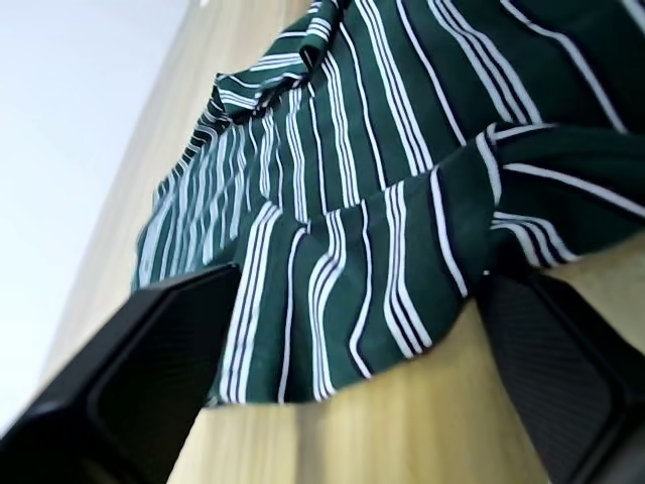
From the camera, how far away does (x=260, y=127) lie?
0.254 meters

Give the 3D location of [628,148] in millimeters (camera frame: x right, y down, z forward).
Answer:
(79, -29, 79)

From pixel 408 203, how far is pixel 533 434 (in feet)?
0.256

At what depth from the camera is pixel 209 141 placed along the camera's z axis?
0.325 meters

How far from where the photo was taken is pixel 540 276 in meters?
0.070

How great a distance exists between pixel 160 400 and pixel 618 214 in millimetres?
121

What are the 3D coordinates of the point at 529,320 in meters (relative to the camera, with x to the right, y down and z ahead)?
(0.044, 0.013, 0.068)

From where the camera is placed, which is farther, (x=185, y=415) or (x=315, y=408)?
(x=315, y=408)

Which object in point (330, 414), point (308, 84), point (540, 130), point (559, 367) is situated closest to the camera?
point (559, 367)

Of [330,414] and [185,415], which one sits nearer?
[185,415]

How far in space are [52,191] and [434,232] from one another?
740 mm

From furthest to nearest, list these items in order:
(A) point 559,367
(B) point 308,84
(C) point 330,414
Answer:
1. (B) point 308,84
2. (C) point 330,414
3. (A) point 559,367

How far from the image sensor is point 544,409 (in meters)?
0.063

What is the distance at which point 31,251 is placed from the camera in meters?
0.536

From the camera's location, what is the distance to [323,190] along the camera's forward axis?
0.164 metres

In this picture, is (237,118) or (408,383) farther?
(237,118)

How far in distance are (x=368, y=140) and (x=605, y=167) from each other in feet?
0.323

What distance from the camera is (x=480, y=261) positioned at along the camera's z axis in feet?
0.299

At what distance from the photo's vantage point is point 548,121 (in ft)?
0.326

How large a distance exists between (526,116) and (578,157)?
0.097ft

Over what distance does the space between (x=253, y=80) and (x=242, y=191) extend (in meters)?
0.103

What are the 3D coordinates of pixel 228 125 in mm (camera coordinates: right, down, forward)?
(-101, -133, 303)

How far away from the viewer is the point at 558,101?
0.325ft
